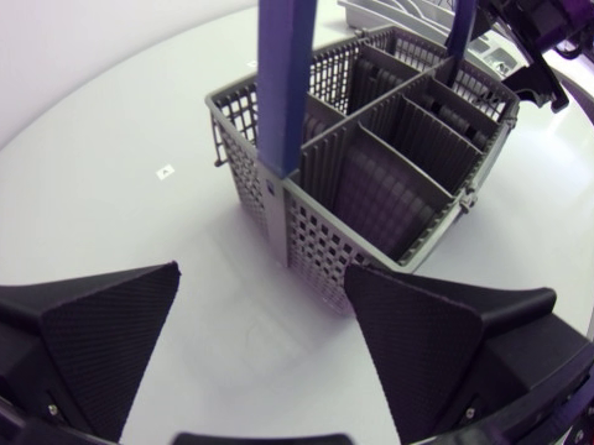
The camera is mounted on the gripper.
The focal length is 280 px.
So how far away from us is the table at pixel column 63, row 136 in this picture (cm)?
31.2 cm
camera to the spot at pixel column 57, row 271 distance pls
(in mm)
210 mm
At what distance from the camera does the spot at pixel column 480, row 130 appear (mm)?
178 mm
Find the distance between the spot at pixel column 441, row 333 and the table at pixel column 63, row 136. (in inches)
19.6 in
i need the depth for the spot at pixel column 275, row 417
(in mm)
167 mm
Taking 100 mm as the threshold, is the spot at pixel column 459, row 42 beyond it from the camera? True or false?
true
